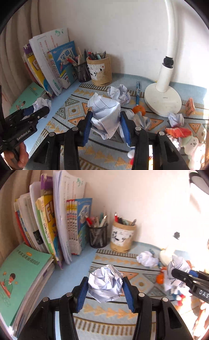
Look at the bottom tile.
Report the depth difference of the patterned mat located at (116, 310) with respect to the crumpled paper ball located at (105, 283). Answer in a sentence. -> The offset in depth of the patterned mat located at (116, 310) relative to the crumpled paper ball located at (105, 283) is 6.4 cm.
the depth at the spot at pixel (103, 255)? Answer in a sentence. -> The depth at the spot at pixel (103, 255) is 32.3 cm.
Next: the spot at pixel (142, 287) or the spot at pixel (100, 241), which is closer to the camera? Answer in a sentence. -> In the depth comparison of the spot at pixel (142, 287) and the spot at pixel (100, 241), the closer one is the spot at pixel (142, 287).
